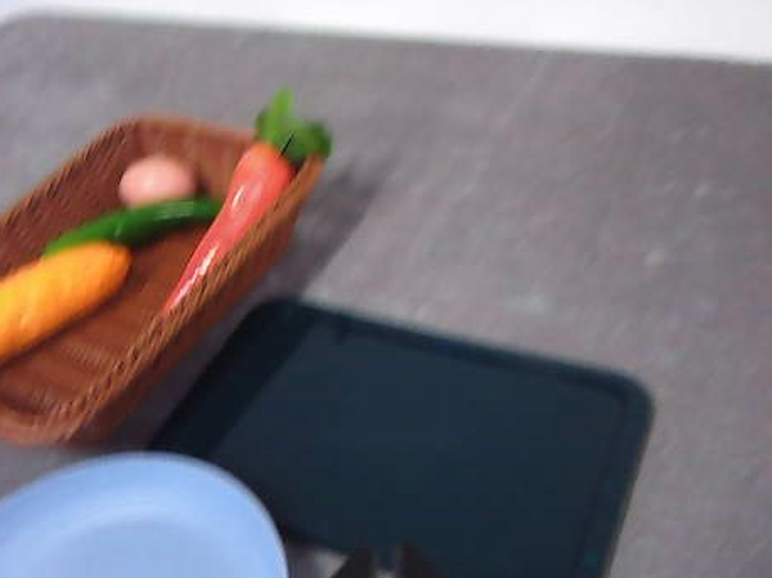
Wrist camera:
Q: If a robot used the orange-yellow corn's position as its estimate of where the red-orange carrot is, which way would that estimate be off in the image, left or right?
A: Left
Q: Would shifting the gripper slightly leftward, as seen by the camera, bring it nearer to the red-orange carrot?
A: Yes
Q: If this photo were flipped left to right, which half would the orange-yellow corn appear in, left or right?
A: Right
